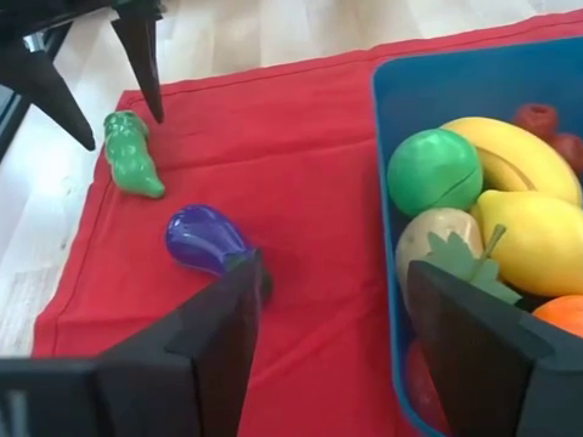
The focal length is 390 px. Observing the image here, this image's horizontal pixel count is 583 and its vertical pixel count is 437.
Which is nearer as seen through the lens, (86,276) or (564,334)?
(564,334)

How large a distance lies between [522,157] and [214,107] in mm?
230

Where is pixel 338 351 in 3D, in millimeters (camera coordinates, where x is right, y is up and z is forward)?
(23, -66, 194)

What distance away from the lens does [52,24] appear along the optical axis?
250mm

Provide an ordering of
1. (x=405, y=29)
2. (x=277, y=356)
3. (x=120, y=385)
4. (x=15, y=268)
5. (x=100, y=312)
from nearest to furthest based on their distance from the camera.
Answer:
(x=120, y=385)
(x=277, y=356)
(x=100, y=312)
(x=15, y=268)
(x=405, y=29)

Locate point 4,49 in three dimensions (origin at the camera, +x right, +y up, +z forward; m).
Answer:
(-0.175, 0.104, 0.241)

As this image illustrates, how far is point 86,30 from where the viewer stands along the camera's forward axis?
0.451 m

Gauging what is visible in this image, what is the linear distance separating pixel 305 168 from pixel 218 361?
21.0 centimetres

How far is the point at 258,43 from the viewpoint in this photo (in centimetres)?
36.8

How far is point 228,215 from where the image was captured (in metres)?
0.260

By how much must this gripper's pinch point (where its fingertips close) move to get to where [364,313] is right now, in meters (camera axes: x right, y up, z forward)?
(0.025, -0.032, 0.094)

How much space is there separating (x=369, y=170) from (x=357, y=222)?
41 millimetres

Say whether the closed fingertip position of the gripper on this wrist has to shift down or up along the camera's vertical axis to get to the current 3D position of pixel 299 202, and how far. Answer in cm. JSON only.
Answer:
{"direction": "up", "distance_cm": 2.9}

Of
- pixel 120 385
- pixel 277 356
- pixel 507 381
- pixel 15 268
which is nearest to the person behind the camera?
pixel 120 385

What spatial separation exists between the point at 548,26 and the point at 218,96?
0.891 ft

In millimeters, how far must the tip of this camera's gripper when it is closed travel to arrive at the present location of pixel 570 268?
111

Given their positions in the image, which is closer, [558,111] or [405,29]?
[558,111]

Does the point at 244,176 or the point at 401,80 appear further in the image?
the point at 244,176

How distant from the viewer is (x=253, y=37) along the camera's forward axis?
376 mm

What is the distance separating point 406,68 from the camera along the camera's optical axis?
21.4 cm

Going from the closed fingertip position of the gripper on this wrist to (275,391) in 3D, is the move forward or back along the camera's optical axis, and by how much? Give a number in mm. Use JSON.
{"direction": "forward", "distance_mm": 80}

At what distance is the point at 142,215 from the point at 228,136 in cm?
8.6

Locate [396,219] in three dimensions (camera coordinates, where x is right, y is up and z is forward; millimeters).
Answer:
(58, 0, 215)

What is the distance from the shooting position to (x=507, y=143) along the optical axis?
0.203 meters

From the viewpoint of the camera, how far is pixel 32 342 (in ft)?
0.772

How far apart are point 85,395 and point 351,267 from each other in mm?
193

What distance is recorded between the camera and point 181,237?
223mm
